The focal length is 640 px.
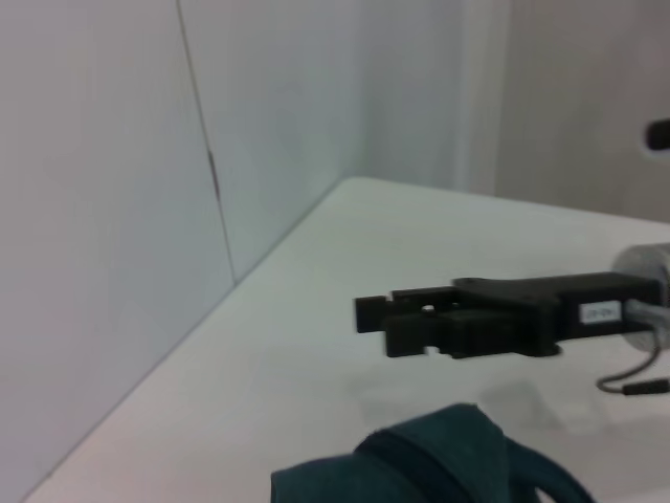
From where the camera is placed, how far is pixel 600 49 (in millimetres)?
1204

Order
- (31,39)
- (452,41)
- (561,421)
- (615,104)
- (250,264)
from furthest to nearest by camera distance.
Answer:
(615,104) > (452,41) > (250,264) > (561,421) > (31,39)

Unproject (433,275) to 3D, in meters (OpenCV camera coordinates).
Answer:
(0.105, 0.020, 0.633)

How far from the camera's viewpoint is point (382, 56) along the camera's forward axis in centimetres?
80.3

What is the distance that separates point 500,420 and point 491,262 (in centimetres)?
20.2

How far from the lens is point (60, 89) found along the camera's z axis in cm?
39.4

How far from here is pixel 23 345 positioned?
41.8cm

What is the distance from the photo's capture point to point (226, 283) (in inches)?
24.07

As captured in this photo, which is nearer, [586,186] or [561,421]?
[561,421]

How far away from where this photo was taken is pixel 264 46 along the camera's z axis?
57.5cm

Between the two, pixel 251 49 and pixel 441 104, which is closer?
pixel 251 49

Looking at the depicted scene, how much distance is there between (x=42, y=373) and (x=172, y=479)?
0.382 feet

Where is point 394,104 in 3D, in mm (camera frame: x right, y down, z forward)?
(90, -206, 873)

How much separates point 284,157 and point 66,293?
0.282 m

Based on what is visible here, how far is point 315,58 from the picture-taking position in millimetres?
660

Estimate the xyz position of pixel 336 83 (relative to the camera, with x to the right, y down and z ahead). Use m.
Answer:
(0.009, -0.191, 0.713)

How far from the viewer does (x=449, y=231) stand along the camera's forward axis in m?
0.694

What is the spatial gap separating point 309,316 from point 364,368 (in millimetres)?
83

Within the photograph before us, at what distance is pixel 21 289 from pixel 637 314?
14.39 inches

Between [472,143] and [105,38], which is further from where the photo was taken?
[472,143]

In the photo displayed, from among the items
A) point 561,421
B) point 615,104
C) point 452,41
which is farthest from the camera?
point 615,104

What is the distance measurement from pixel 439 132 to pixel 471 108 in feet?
0.580

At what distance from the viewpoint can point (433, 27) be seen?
36.59 inches
